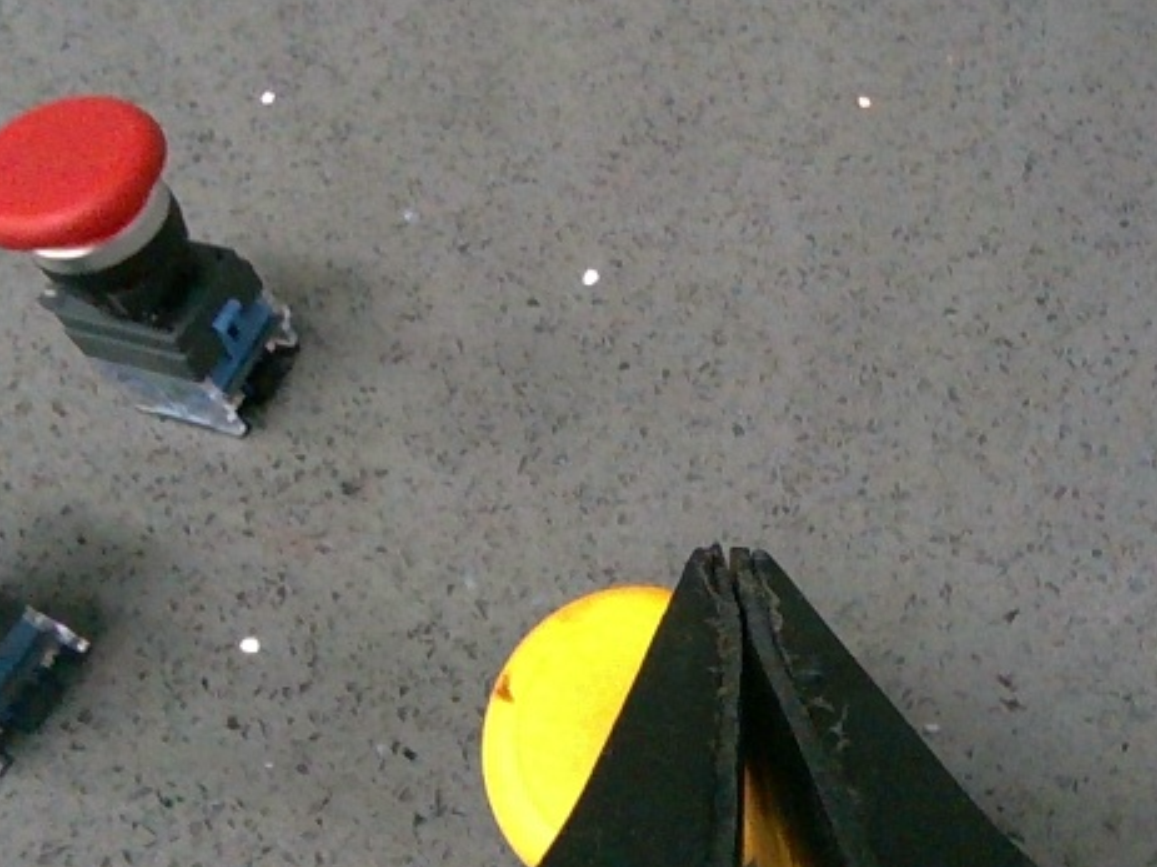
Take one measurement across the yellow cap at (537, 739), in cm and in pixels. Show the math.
Actual size ≈ 3.1 cm
Endpoints: (499, 825), (607, 588)
Size in pixels = sqrt((607 - 499)^2 + (825 - 588)^2) = 260 px
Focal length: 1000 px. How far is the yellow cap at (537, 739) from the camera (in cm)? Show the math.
Distance from the camera = focal length * actual size / size in pixels = 1000 * 3.1 / 260 = 11.9 cm
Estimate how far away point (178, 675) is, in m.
0.21
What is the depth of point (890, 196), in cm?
26.8
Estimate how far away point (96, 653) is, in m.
0.21
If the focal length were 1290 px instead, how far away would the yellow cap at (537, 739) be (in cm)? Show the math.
Distance from the camera = focal length * actual size / size in pixels = 1290 * 3.1 / 260 = 15.4 cm
